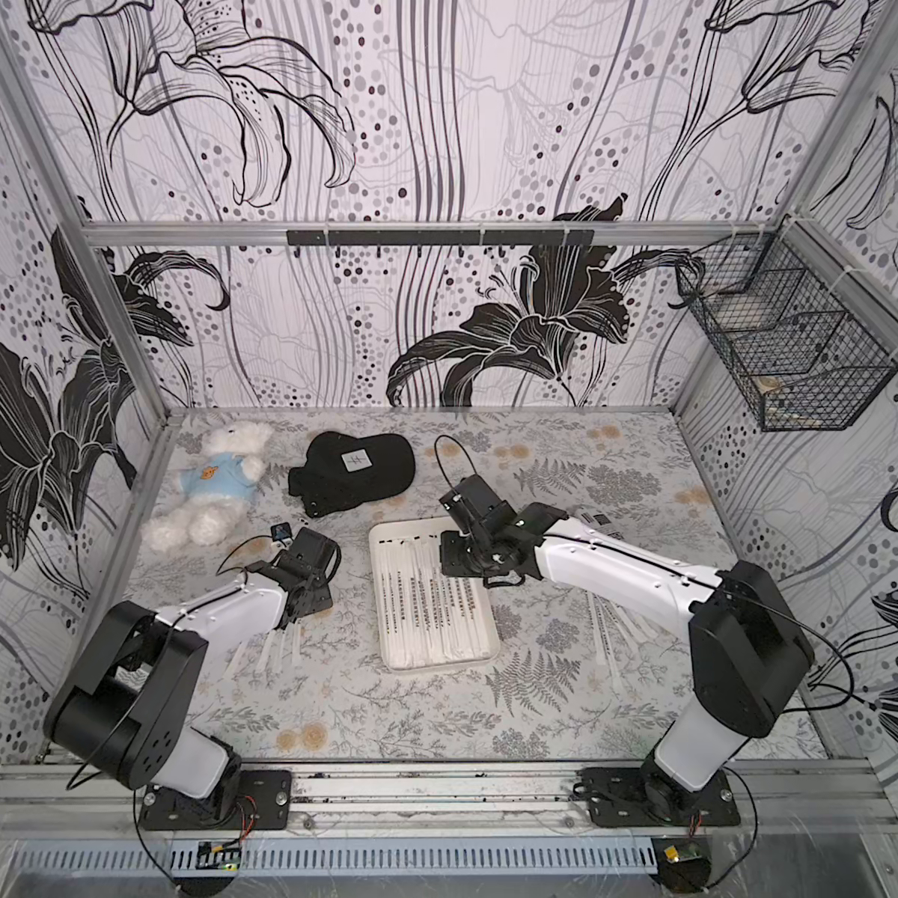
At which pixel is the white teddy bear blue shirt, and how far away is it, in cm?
(218, 487), 101.8 cm
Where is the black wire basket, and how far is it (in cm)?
(801, 333), 90.6 cm
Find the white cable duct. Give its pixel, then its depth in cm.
(28, 859), 72.3 cm
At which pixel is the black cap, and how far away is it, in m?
(339, 471), 1.087 m
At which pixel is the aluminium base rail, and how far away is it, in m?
(331, 796), 0.772 m
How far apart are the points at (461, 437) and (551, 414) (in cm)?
22.2
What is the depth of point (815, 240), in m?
0.840
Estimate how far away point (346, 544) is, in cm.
102.0
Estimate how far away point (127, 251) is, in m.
0.979
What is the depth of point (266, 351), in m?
1.162
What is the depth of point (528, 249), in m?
0.993
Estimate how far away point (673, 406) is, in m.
1.264
